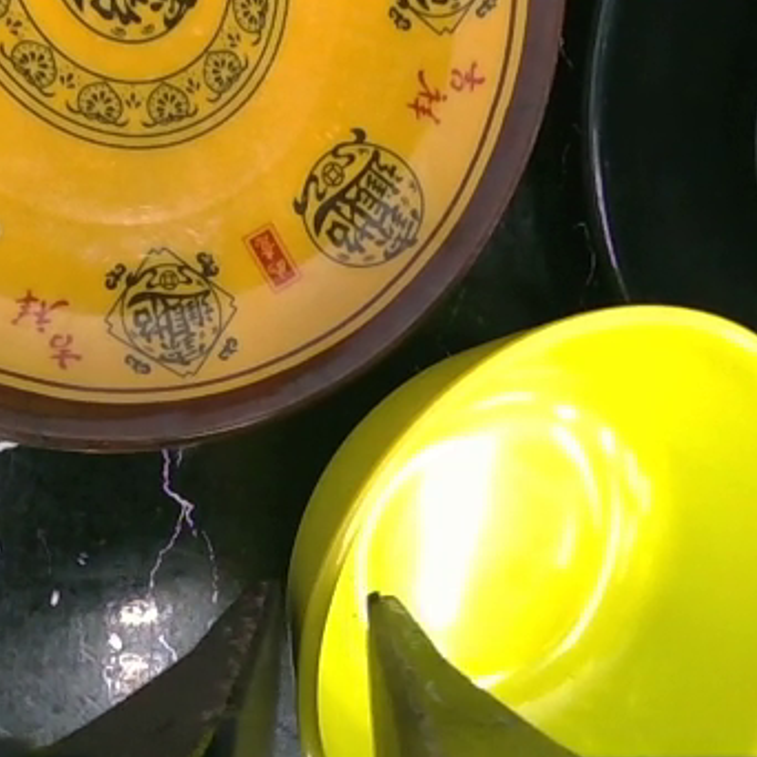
Query: Moving the gripper left: does that take it away from the round yellow patterned plate at (98, 209)?
Result: No.
Query: With respect to the round yellow patterned plate at (98, 209), is the small yellow plastic-looking bowl at (598, 503) on the right or the left as seen in the photo?
Result: Right.
Query: Determine whether the round yellow patterned plate at (98, 209) is down or up from the small yellow plastic-looking bowl at (598, 503) in the image.
Result: Up.
